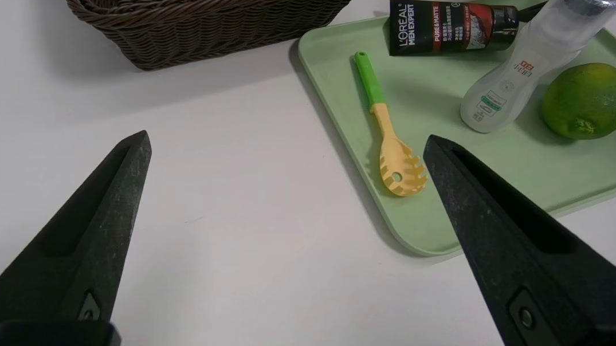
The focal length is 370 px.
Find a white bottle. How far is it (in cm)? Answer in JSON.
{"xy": [587, 0], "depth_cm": 24.1}
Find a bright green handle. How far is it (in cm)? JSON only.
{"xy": [376, 98], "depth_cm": 36.3}
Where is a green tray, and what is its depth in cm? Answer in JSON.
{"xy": [567, 172], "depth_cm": 34.6}
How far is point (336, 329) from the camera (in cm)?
26.8
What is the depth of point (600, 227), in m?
0.322
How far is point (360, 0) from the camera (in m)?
0.467
